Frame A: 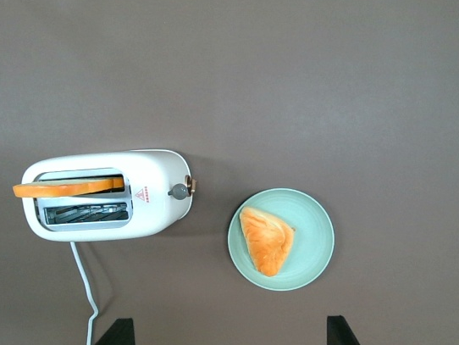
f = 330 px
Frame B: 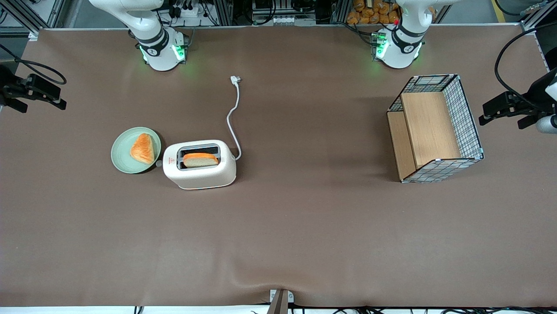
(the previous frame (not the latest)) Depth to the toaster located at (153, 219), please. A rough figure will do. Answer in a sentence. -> From the lens, the toaster located at (153, 219) is about 481 mm away.
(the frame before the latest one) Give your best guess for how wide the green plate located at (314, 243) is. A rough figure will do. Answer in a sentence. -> Edge to edge, the green plate located at (314, 243) spans 203 mm.
